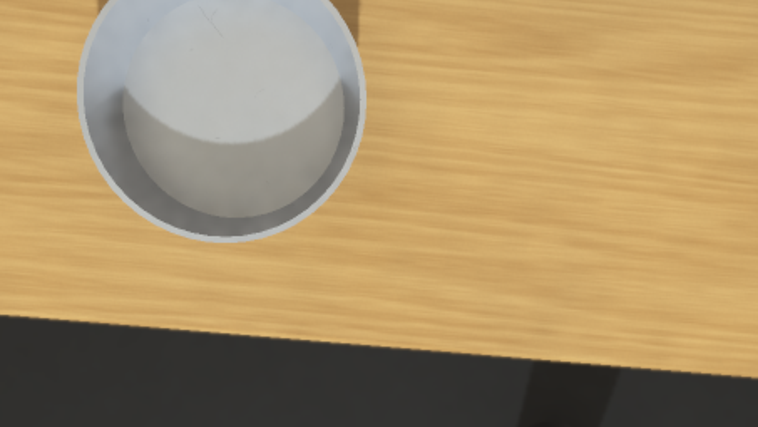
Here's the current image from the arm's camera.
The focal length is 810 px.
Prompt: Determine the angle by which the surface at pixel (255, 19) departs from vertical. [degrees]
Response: about 90 deg

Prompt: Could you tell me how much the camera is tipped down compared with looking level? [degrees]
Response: about 85 deg

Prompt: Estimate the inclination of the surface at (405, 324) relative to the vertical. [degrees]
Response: about 90 deg

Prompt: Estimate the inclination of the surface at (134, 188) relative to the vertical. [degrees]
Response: about 7 deg

